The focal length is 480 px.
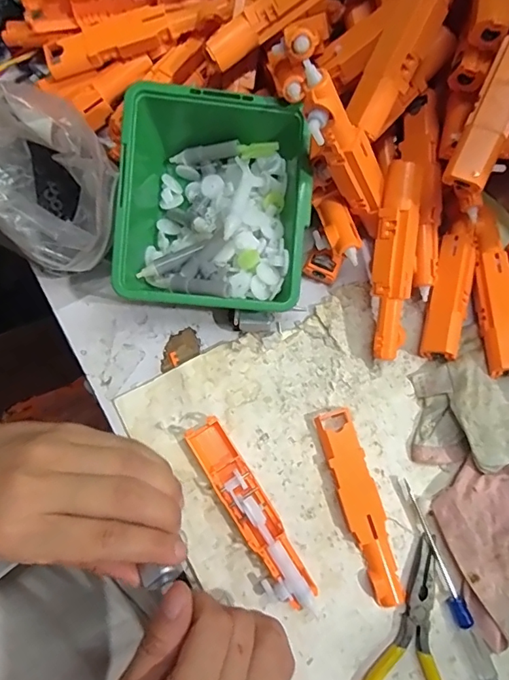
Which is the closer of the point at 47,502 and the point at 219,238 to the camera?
the point at 47,502

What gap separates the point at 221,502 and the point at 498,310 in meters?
0.215

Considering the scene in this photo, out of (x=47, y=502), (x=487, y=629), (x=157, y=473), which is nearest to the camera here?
(x=47, y=502)

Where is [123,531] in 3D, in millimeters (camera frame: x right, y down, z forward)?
(-59, 87, 219)

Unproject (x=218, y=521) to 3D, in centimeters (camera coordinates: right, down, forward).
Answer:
(-2.2, 11.2, 29.5)

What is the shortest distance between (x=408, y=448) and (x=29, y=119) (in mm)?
296

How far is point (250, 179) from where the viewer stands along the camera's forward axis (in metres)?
0.310

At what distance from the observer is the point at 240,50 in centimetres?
28.5

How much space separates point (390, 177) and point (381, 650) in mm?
285

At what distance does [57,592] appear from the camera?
1.157 ft

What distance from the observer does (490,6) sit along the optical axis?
0.230m

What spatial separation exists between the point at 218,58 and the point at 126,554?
0.892 ft

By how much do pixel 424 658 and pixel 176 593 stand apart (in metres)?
0.161

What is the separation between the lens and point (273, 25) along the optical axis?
28.1 centimetres

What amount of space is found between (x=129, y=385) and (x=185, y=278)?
3.17 inches

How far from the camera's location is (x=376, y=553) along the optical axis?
0.925ft

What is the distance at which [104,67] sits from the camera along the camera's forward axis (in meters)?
0.322

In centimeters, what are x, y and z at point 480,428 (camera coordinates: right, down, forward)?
(13.9, 5.4, 28.2)

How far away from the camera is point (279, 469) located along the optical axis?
301 mm

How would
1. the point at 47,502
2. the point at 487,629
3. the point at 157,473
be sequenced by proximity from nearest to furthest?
the point at 47,502
the point at 157,473
the point at 487,629

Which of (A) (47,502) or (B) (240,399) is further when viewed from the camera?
(B) (240,399)

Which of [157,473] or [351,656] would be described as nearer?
[157,473]

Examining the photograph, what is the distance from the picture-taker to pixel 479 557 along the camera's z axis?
276mm
